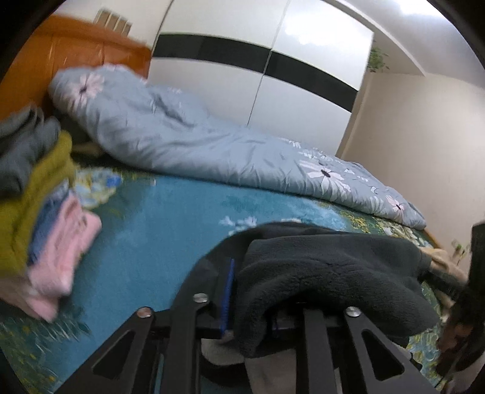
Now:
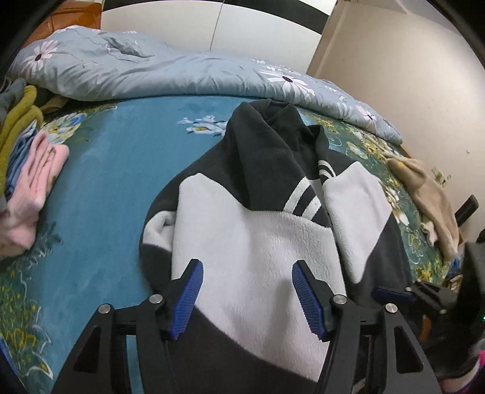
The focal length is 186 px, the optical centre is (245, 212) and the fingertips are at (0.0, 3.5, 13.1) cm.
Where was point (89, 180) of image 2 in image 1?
[123, 270]
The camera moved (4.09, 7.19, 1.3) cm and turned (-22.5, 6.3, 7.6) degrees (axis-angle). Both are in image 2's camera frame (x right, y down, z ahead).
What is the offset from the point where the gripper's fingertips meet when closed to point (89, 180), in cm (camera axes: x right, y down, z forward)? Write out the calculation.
Same point in image 1: (123, 270)
Lens distortion: too large to triangulate
Depth ≈ 19.9 cm
Right of the camera ≈ -23.1 cm
Down from the camera ≈ -4.7 cm
From the fingertips = (right, down, depth) − fingertips = (-23.1, -4.7, 19.9) − (0.0, 3.5, 13.1) = (-23.1, -8.2, 6.8) cm
Between the fingers? no
